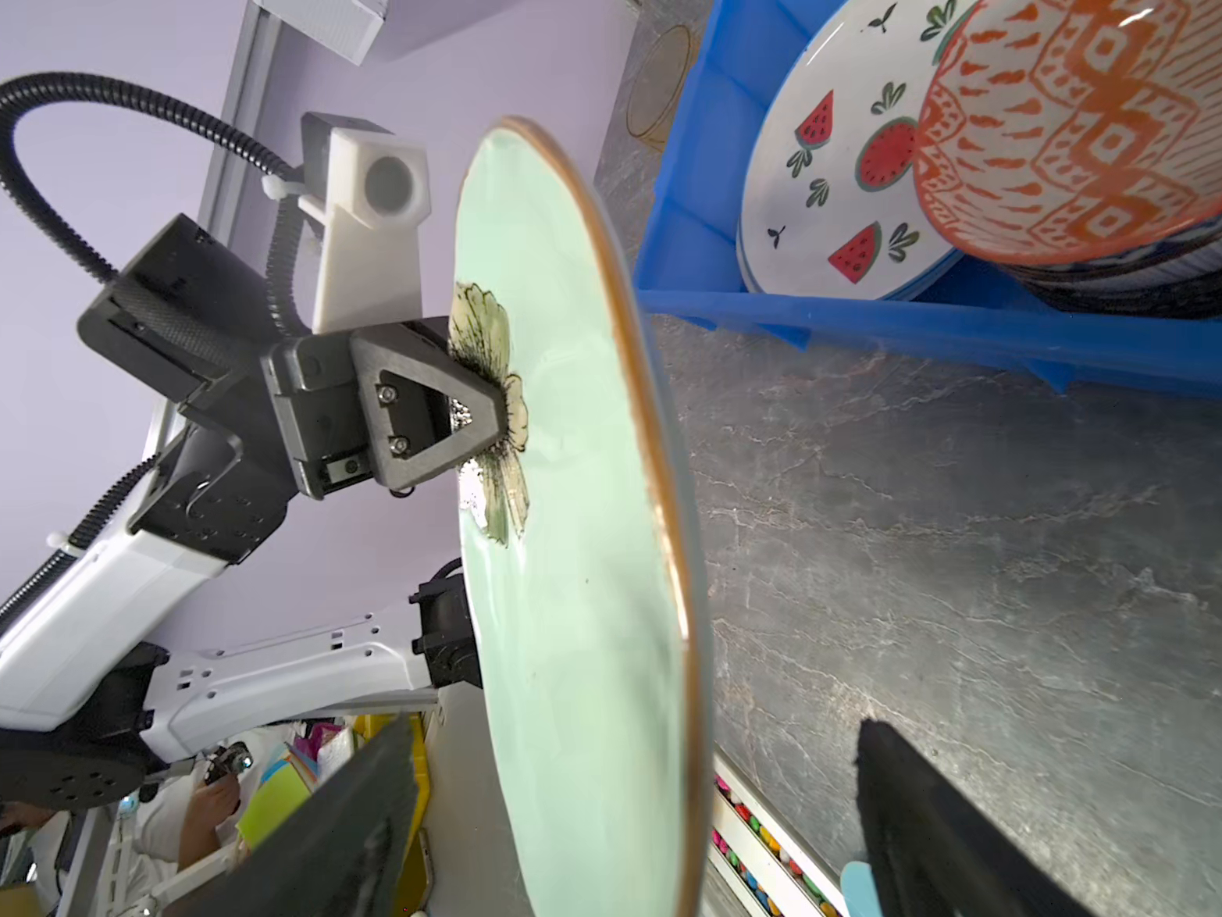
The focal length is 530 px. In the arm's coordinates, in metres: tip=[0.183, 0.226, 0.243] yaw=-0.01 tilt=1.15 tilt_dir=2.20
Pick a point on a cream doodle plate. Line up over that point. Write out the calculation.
Cream doodle plate: pixel (566, 740)
Spot straight below the gripper: (1061, 697)
Gap right in the image ≈ -0.023 m
Gap up in the image ≈ 0.000 m
Image right, in the arm's axes = (cos(yaw), sin(yaw)) = (cos(-0.01), sin(-0.01)) = (1.000, -0.010)
Image up, in the arm's axes = (-sin(yaw), cos(yaw)) = (0.010, 1.000)
Move = gap right × image right + gap up × image up = -0.023 × (1.000, -0.010) + 0.000 × (0.010, 1.000) = (-0.023, 0.000) m
Goal = tip + move = (0.183, 0.226) + (-0.023, 0.000) = (0.160, 0.226) m
Distance to move = √((-0.023)² + 0.000²) = 0.023 m
Lined up to begin with (within 0.02 m)? 0.023 ≥ 0.02, so no
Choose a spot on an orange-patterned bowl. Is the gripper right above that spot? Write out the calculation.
Orange-patterned bowl: pixel (1113, 119)
Spot straight below the gripper: (1061, 697)
Gap right in the image ≈ 0.081 m
Gap up in the image ≈ 0.180 m
Image right, in the arm's axes = (cos(yaw), sin(yaw)) = (cos(-0.01), sin(-0.01)) = (1.000, -0.010)
Image up, in the arm's axes = (-sin(yaw), cos(yaw)) = (0.010, 1.000)
Move = gap right × image right + gap up × image up = 0.081 × (1.000, -0.010) + 0.180 × (0.010, 1.000) = (0.083, 0.179) m
Goal = tip + move = (0.183, 0.226) + (0.083, 0.179) = (0.266, 0.405) m
Distance to move = √(0.083² + 0.179²) = 0.197 m
Lined up (within 0.02 m)? 0.197 ≥ 0.02, so no
